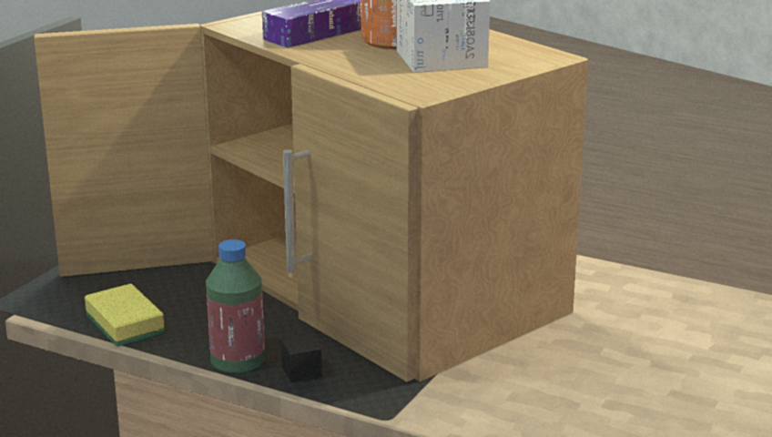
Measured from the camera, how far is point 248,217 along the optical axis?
6.116 feet

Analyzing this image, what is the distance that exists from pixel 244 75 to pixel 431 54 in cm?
33.9

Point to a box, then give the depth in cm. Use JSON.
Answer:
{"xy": [310, 21], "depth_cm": 164.5}

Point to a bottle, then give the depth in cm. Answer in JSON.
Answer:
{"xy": [235, 311], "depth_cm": 155.5}

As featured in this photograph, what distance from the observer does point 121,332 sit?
5.377 ft

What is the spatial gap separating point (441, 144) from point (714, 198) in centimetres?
253.8

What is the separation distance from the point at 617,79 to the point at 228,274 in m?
3.485

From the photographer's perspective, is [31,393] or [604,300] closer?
[604,300]

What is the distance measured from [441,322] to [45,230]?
0.862 meters

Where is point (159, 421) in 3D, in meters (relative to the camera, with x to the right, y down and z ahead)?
(-0.461, 0.415, 2.797)

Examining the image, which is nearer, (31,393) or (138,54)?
(138,54)

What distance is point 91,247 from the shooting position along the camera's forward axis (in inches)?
71.06

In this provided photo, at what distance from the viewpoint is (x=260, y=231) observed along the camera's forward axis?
6.188ft

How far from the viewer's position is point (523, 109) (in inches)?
60.67

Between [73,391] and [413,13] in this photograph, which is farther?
[73,391]

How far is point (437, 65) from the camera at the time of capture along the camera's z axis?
154.8cm

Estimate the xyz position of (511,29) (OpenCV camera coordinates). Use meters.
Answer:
(0.495, -0.748, 5.427)

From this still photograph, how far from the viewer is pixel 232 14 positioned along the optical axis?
18.071 ft

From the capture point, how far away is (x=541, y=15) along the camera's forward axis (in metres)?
5.412
